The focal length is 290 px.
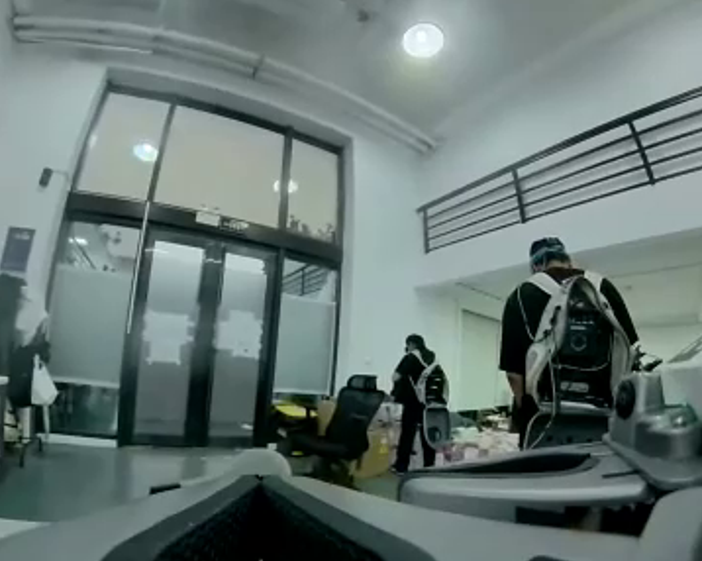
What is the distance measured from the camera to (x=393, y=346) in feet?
12.865

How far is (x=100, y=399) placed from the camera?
6.643 ft

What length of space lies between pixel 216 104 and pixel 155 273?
8.097ft

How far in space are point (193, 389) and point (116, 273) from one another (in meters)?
1.483

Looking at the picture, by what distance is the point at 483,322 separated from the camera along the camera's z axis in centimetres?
530.5

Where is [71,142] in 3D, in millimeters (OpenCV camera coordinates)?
(-2624, -1579, 2054)

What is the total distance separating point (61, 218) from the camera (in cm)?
207.2

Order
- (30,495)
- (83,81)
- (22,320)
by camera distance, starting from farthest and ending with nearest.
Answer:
(83,81) → (22,320) → (30,495)

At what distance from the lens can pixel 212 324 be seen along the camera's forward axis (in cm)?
290.5

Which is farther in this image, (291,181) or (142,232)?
(291,181)

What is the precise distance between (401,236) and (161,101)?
144.19 inches

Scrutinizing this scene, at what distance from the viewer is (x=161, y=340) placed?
8.318 ft

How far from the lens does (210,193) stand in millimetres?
3215

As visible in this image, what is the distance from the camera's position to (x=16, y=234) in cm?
159.4

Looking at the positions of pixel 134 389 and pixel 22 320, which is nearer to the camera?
pixel 22 320

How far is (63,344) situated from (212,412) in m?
1.740

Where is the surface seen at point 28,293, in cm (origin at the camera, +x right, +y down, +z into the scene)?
(-251.9, -1.6, 147.6)

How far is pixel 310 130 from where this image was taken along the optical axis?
13.671 ft

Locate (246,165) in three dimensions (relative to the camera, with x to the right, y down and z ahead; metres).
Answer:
(-1.253, -1.510, 3.594)

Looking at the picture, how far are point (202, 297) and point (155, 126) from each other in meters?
2.248

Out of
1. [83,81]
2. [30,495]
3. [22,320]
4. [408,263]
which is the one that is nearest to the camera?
[30,495]

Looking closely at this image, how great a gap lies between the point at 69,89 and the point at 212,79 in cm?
170.7

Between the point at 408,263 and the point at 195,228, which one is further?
the point at 408,263
